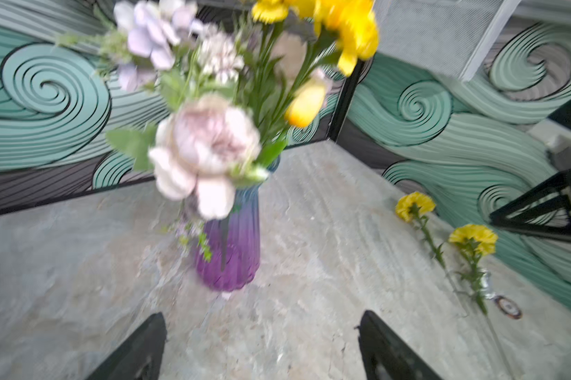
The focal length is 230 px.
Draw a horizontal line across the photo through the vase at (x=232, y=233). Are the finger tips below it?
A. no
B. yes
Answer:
B
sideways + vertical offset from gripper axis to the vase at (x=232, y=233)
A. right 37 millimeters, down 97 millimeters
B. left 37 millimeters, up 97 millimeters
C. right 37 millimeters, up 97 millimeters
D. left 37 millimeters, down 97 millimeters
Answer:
D
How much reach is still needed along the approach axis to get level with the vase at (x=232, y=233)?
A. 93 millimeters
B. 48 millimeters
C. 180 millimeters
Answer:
C
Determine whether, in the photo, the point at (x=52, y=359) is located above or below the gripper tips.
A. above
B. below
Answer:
B
